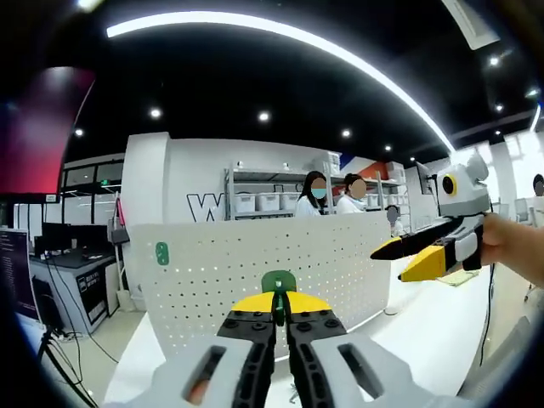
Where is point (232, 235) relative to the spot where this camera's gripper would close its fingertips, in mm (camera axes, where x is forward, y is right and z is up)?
(213, -82, -1)

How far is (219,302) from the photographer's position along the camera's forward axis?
0.313 meters

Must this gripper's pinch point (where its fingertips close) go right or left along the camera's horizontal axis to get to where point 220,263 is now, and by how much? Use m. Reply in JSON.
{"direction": "left", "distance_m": 0.105}

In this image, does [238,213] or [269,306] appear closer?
[269,306]

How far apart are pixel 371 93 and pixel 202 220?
3379mm

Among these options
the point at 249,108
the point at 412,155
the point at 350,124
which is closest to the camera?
the point at 249,108

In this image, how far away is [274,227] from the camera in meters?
0.371

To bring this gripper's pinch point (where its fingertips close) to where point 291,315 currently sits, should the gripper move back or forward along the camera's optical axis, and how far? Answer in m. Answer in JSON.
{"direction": "back", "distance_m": 0.051}

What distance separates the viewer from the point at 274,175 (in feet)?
8.589

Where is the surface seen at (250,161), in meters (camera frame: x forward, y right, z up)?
(2.956, -0.444, 0.798)

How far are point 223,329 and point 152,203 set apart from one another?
258.9cm

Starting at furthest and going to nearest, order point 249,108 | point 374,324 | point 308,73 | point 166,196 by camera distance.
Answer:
point 249,108, point 166,196, point 308,73, point 374,324

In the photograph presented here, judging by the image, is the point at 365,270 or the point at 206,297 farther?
the point at 365,270

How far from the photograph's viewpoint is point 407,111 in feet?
7.973

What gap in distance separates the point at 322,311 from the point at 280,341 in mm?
384

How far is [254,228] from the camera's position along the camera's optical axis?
14.01 inches

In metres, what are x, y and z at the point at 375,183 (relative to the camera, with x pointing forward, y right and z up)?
(3.391, 2.101, 0.531)

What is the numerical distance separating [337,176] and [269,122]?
1504 millimetres

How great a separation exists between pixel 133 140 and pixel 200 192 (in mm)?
1442

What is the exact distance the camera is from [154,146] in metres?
2.097

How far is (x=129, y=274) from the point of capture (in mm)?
1735

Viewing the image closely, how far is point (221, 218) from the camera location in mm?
2656

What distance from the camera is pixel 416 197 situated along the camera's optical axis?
13.297 feet

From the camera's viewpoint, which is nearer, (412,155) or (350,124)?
(350,124)

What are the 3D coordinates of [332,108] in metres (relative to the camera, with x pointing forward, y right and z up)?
(2.630, 0.962, 1.707)

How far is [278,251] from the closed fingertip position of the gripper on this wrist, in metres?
0.249

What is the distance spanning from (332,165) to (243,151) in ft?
5.071
